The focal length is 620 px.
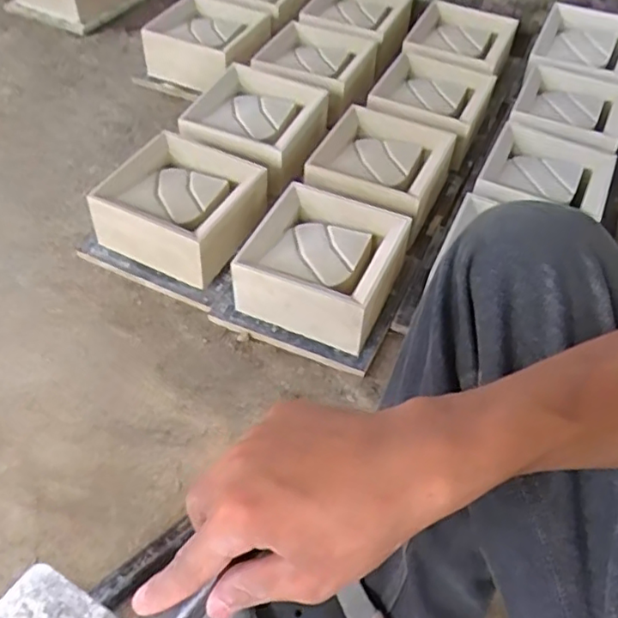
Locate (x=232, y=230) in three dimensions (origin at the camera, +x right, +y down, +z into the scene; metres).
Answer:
(-0.119, -0.122, 0.956)

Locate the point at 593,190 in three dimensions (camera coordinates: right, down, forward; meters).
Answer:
(0.480, -0.199, 1.042)

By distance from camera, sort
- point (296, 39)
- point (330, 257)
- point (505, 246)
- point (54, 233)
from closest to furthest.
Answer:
1. point (505, 246)
2. point (330, 257)
3. point (54, 233)
4. point (296, 39)

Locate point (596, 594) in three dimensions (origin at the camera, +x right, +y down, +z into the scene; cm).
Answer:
(16.3, 16.2, 35.0)

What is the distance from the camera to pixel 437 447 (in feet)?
0.873

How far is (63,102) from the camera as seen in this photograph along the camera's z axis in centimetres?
123.4

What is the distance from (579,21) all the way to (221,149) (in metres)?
0.844

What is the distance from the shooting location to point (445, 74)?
1203 mm

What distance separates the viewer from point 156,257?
935 millimetres

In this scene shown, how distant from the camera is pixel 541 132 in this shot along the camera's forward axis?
1102mm

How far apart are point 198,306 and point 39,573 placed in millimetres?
614

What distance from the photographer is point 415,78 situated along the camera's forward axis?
119.3 cm

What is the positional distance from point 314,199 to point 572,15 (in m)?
0.784

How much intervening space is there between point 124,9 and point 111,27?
54 mm

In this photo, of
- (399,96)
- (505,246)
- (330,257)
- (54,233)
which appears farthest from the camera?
(399,96)

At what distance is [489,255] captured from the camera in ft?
1.233

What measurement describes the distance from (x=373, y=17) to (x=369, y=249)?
2.161ft

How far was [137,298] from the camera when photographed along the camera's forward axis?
0.948m

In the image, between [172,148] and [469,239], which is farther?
[172,148]

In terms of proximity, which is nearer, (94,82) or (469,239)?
(469,239)

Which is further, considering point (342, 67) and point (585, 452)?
point (342, 67)

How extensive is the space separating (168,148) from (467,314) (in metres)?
0.752

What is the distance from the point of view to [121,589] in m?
0.650
